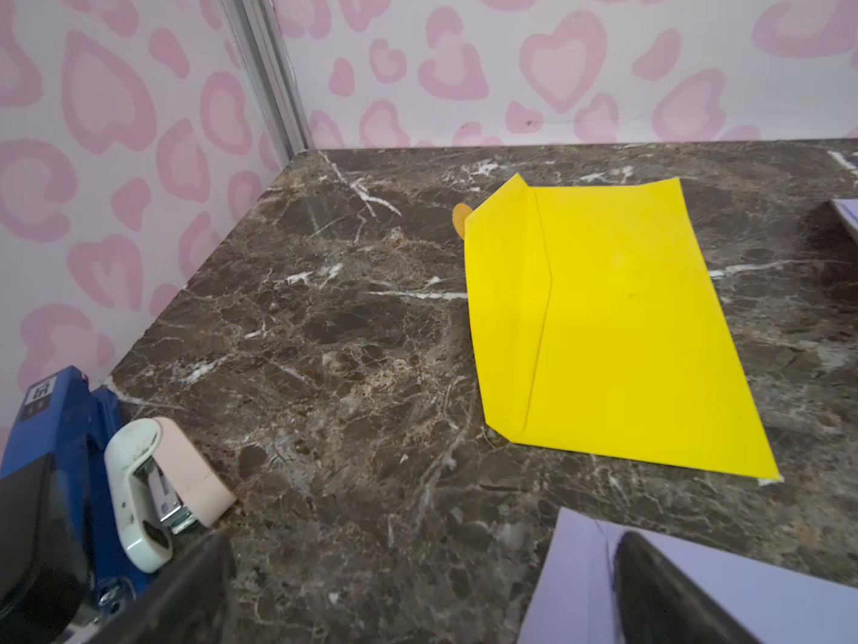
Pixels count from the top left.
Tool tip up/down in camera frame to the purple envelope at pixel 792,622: down
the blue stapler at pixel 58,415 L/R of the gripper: left
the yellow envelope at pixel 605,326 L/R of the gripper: right
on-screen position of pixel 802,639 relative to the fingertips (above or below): below
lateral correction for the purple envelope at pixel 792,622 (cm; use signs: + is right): 13.0
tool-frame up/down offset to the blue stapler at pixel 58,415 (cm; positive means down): 3.9
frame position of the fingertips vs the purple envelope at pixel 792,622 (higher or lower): higher
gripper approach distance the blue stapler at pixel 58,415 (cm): 9.5
